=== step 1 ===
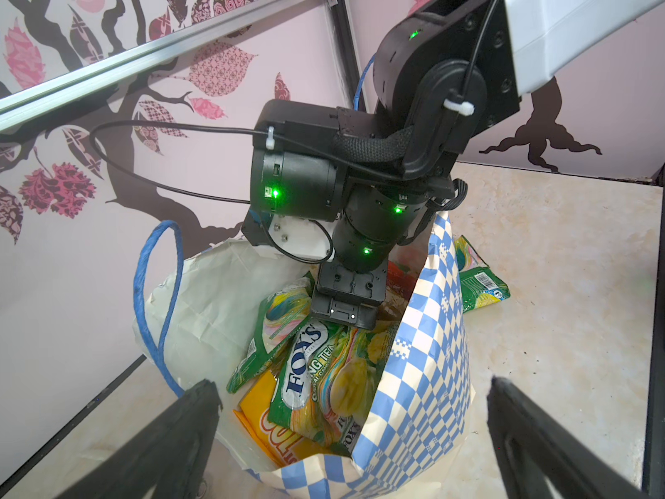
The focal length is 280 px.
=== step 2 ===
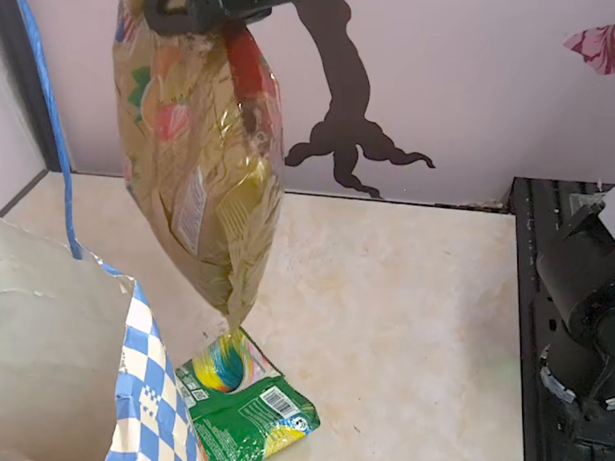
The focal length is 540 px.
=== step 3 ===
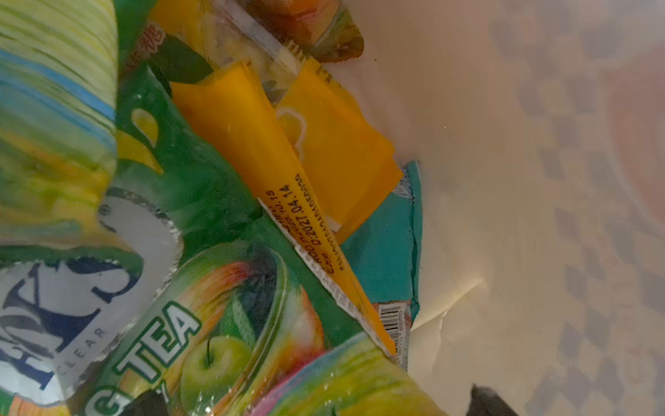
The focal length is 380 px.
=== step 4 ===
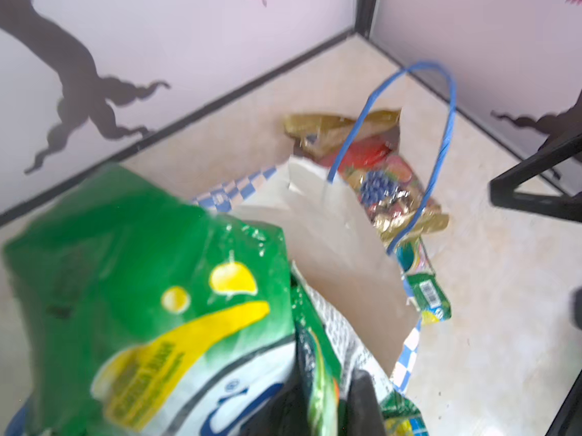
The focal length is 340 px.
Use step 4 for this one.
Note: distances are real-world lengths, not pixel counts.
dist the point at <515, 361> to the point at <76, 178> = 75 cm.
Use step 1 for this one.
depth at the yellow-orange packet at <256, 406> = 32 cm.
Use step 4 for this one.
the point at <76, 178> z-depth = 63 cm.
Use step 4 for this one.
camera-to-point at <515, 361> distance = 46 cm.
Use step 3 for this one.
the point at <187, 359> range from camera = 10 cm.
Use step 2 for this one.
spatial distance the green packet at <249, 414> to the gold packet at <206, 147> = 23 cm.
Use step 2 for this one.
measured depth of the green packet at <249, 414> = 46 cm.
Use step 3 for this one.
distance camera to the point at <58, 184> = 7 cm.
